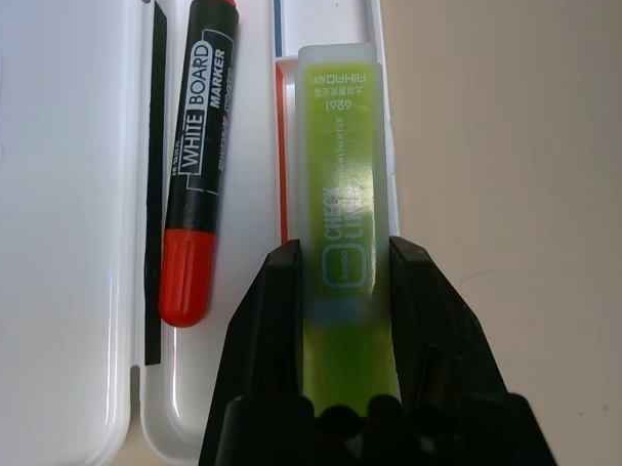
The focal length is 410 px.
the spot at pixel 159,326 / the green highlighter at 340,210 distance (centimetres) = 7.7
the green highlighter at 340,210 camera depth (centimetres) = 11.2
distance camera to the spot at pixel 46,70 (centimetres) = 13.1
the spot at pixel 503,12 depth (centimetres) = 15.3
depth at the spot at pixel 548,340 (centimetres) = 13.2
